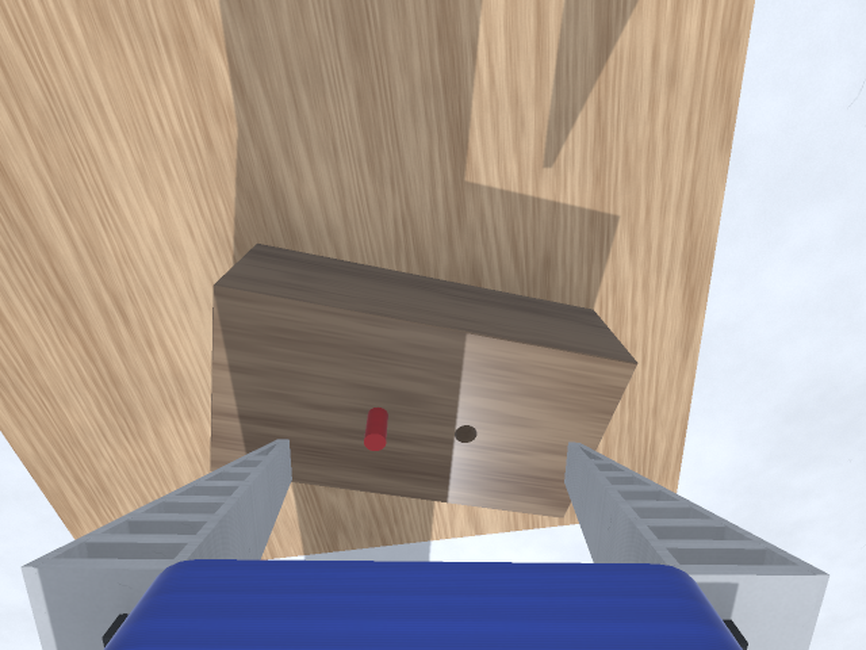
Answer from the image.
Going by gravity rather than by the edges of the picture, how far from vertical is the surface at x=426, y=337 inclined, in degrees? 90 degrees
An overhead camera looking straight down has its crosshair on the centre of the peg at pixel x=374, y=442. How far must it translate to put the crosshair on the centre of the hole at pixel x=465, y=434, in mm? 40 mm
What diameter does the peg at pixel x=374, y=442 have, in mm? 9 mm
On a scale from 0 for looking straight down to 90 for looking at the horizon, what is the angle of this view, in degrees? 27 degrees
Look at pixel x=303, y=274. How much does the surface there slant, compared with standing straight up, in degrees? 0 degrees
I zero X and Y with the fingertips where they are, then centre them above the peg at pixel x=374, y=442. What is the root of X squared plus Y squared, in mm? 24 mm
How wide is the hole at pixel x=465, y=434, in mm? 10 mm
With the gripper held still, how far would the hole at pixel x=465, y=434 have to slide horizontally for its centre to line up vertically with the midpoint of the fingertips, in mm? 29 mm
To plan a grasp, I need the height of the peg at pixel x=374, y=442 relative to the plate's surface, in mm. 17 mm
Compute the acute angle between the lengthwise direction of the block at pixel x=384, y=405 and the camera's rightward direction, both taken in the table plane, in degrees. 13 degrees
